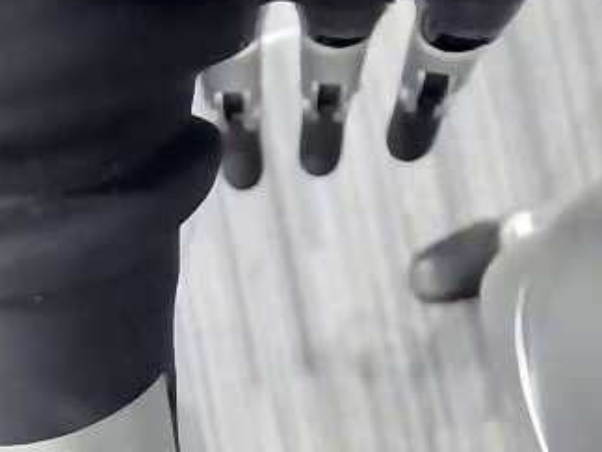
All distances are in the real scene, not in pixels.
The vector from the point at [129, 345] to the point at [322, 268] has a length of 57.4 cm.
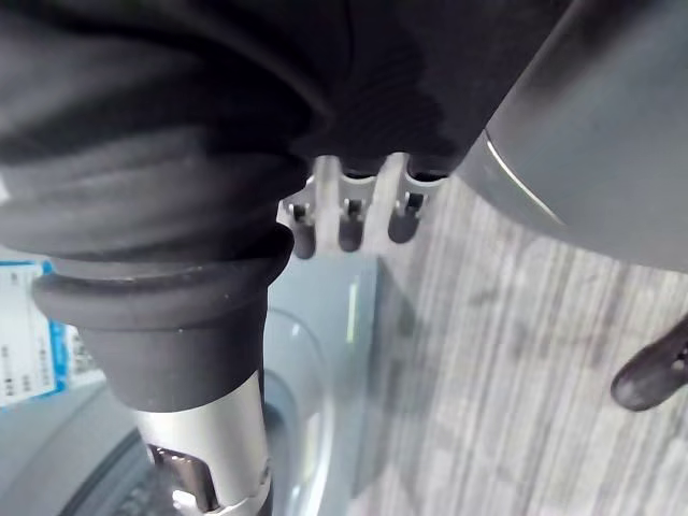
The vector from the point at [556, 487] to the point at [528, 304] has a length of 34.3 cm.
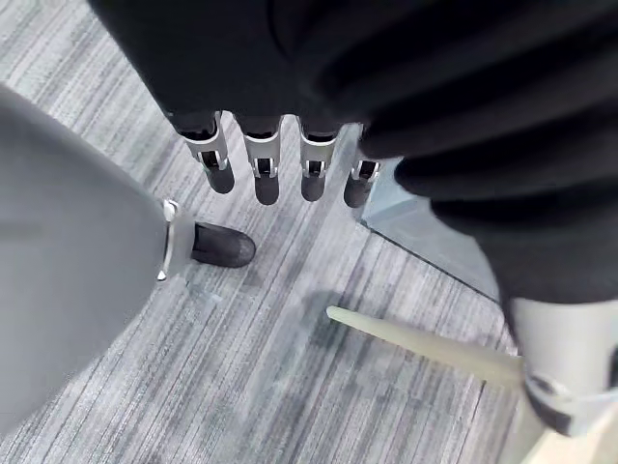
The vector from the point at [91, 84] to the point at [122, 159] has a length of 14.2 cm.
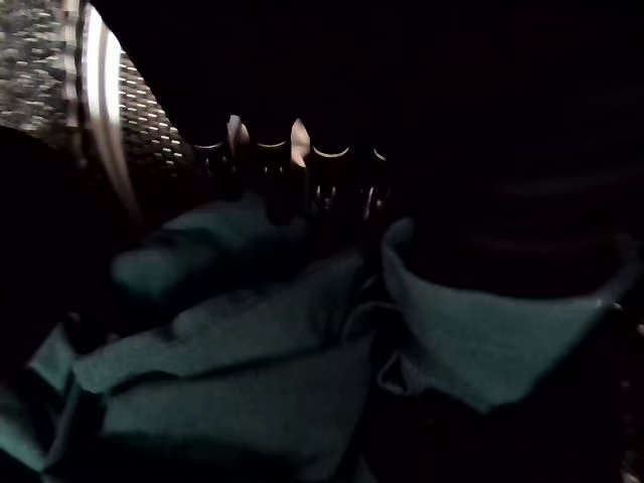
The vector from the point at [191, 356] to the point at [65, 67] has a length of 37.9 cm.
